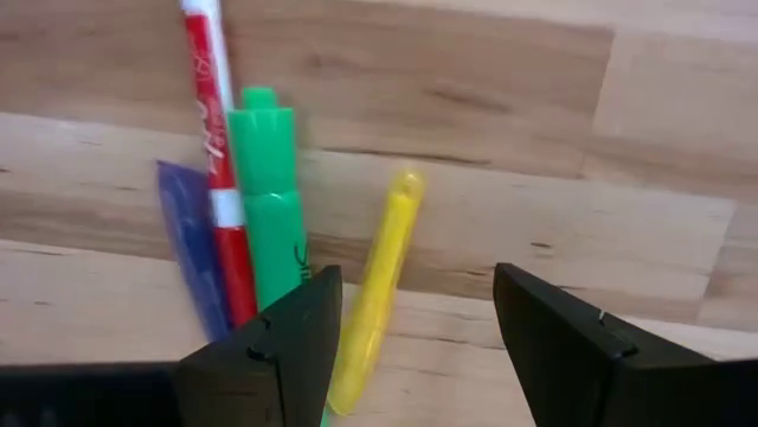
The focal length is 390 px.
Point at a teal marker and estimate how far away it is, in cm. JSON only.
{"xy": [262, 123], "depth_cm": 10.9}
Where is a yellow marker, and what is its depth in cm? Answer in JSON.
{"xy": [361, 337], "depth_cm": 12.8}
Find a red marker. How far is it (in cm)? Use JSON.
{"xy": [243, 304], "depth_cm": 12.4}
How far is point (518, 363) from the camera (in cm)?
9.1
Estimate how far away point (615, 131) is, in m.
0.114
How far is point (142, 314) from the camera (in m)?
0.140
